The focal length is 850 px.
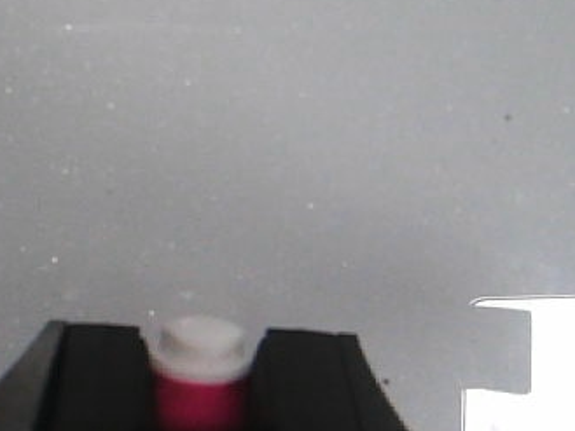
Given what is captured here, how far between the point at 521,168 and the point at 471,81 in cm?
1.5

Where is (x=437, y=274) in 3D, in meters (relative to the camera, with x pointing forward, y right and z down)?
(0.129, 0.022, 0.009)

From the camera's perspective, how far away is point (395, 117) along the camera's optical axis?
12.5 cm

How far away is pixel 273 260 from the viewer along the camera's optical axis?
0.413ft

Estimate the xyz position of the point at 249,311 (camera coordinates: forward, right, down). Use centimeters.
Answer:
(12.7, -0.6, 1.4)

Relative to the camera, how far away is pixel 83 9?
0.12m

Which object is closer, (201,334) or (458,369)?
(201,334)

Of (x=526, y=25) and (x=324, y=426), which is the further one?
(x=526, y=25)

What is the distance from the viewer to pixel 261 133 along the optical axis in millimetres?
123

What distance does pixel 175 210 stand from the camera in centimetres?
12.3

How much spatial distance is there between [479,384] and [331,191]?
0.04 m

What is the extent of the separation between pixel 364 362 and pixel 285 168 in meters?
0.03

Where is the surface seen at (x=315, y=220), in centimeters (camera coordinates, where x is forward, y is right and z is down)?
(12.6, 0.4, 0.1)

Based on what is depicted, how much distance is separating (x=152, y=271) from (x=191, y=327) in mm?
17

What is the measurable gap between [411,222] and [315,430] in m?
0.04

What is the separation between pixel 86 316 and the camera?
0.12 metres

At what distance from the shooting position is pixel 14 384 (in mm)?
96

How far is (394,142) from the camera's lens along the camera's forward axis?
125 mm

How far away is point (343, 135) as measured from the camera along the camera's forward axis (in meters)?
0.12

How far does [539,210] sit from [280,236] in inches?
1.48

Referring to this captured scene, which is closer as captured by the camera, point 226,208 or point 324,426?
point 324,426
